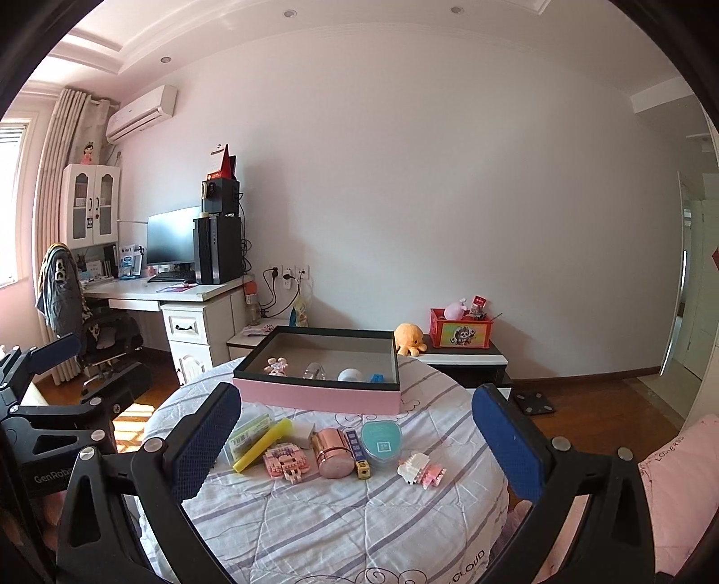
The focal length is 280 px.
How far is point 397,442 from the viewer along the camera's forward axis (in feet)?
1.024

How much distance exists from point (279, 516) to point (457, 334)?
1.331m

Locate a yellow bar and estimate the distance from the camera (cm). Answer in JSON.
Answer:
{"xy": [263, 445], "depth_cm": 30.4}

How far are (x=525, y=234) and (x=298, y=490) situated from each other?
68.26 inches

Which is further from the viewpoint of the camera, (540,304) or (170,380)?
(170,380)

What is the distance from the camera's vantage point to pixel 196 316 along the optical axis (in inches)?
45.84

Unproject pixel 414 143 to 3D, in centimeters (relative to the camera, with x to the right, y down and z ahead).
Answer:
(34.9, -95.4, 137.3)

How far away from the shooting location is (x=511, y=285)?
1.502 m

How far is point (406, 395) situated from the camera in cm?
47.0

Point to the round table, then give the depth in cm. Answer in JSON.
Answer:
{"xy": [337, 530], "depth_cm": 21.2}

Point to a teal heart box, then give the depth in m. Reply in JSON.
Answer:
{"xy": [381, 443], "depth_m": 0.313}

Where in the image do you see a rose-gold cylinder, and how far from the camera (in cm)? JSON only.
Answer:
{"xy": [335, 454], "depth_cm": 28.5}

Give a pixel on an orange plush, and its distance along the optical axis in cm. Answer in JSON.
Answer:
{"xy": [409, 337], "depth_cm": 134.3}

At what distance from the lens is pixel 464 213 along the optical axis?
1.440 meters

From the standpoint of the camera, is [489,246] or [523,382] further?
[523,382]

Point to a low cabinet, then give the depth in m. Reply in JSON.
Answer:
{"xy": [459, 357], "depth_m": 1.306}

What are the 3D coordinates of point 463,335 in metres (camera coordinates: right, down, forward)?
(0.579, 0.148, 1.394)

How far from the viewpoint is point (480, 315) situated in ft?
4.785

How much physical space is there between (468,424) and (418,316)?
1258 millimetres

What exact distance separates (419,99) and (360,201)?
0.778 metres

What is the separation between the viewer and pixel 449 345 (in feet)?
4.648

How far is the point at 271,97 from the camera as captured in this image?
1.362m
